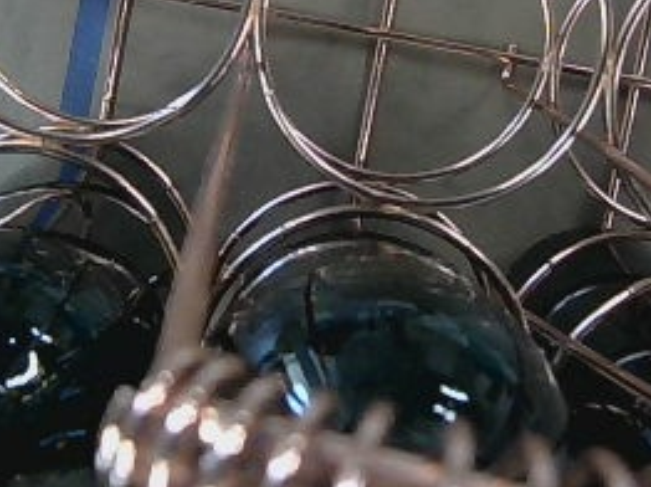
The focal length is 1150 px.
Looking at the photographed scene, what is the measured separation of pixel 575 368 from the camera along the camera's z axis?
29.1 cm

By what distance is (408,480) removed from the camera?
0.253 ft

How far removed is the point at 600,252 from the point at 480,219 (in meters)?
0.053

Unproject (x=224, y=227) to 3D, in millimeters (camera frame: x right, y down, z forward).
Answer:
(-34, -6, 390)

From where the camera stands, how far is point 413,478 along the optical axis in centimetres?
7.7

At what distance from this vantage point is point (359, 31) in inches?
14.99

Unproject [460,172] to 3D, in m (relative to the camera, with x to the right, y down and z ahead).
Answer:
(0.046, -0.024, 0.387)

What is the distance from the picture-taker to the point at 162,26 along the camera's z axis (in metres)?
0.382

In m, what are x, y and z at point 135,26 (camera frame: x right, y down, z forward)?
(-0.064, -0.073, 0.382)

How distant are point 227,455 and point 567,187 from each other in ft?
1.086

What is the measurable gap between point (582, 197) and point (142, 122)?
0.156 m

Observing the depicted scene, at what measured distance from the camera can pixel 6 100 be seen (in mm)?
386

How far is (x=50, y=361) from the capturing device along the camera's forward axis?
22.1 cm

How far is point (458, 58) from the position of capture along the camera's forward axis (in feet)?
1.269

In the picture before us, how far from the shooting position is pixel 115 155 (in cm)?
37.7
